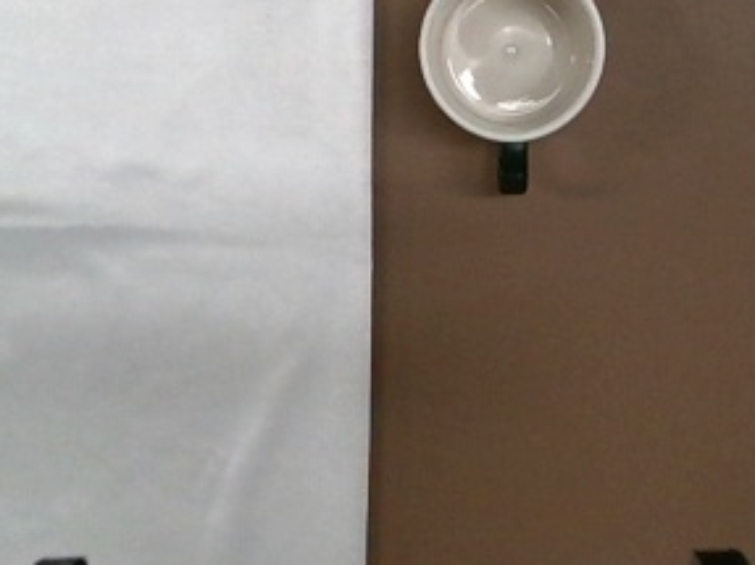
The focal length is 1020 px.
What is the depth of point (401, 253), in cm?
62.2
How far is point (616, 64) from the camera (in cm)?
60.3
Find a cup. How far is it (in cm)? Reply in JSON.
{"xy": [511, 30], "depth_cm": 60.3}
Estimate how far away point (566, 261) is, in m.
0.617
